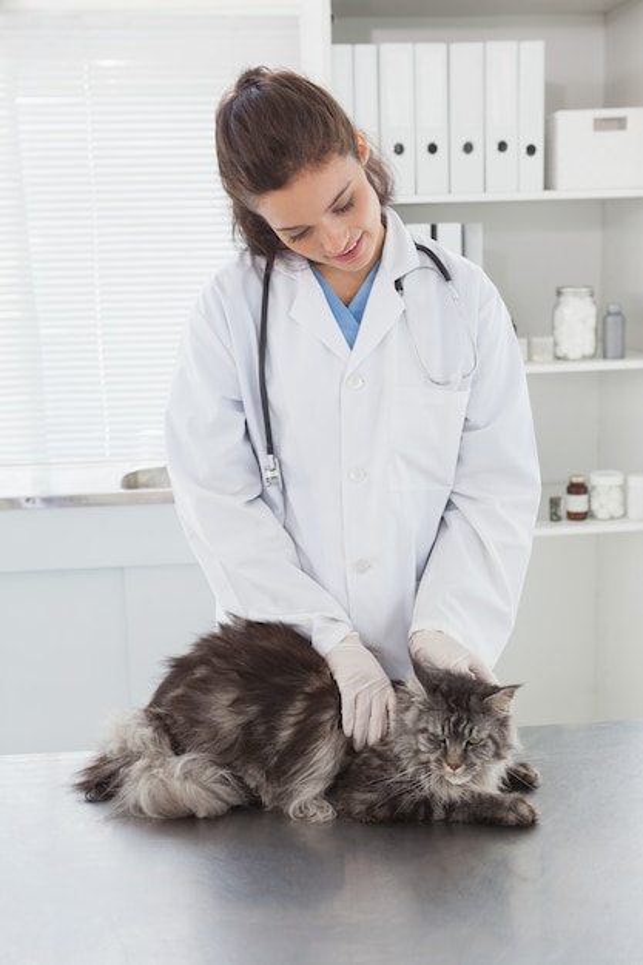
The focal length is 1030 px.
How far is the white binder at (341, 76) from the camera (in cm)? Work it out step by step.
Opposite edges: (349, 44), (350, 118)
Actual span ≈ 18.5 cm
Apparent span = √((350 - 349)² + (118 - 44)²) = 74 px
Distance from the camera = focal length · actual span / apparent span = 1030 · 18.5 / 74 = 257.5 cm
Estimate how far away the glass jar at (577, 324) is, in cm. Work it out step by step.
Opposite edges: (574, 286), (574, 361)
Actual span ≈ 20.2 cm
Apparent span = 361 - 286 = 75 px
Distance from the camera = focal length · actual span / apparent span = 1030 · 20.2 / 75 = 277.4 cm
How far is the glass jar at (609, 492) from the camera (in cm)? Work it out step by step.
Opposite edges: (606, 470), (606, 520)
Actual span ≈ 14.1 cm
Apparent span = 520 - 470 = 50 px
Distance from the camera = focal length · actual span / apparent span = 1030 · 14.1 / 50 = 290.5 cm
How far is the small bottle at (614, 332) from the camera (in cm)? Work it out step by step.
Opposite edges: (614, 305), (614, 360)
Actual span ≈ 14.8 cm
Apparent span = 360 - 305 = 55 px
Distance from the camera = focal length · actual span / apparent span = 1030 · 14.8 / 55 = 277.2 cm
